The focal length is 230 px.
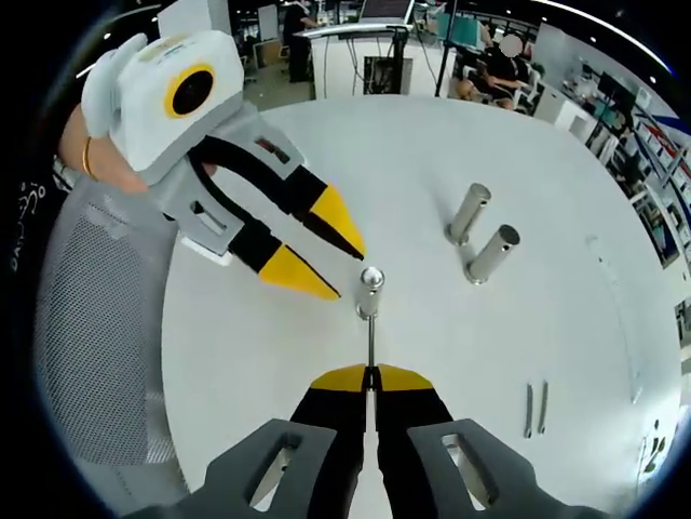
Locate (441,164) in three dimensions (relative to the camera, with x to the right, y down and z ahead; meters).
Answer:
(0.109, -0.132, 0.274)

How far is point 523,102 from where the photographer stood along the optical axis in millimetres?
1951

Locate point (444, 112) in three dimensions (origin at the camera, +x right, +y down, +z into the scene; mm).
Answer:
(172, -306, 369)

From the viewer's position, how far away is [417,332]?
0.170m

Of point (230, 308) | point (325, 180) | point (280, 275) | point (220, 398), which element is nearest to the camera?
point (280, 275)

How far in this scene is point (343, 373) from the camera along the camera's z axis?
97 mm

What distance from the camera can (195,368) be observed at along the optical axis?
14.8cm

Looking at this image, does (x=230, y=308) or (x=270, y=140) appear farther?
(x=230, y=308)

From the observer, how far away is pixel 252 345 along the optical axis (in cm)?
16.3

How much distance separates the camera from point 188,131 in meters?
0.075

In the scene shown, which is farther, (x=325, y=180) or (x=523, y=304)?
(x=325, y=180)

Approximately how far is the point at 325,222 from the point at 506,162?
34.2 cm

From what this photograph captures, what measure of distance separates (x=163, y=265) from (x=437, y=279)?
0.317 metres

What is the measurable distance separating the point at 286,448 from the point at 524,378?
0.654 feet

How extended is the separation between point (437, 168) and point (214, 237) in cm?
27.0

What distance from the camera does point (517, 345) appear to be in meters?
0.160

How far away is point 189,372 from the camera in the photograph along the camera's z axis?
14.5 cm
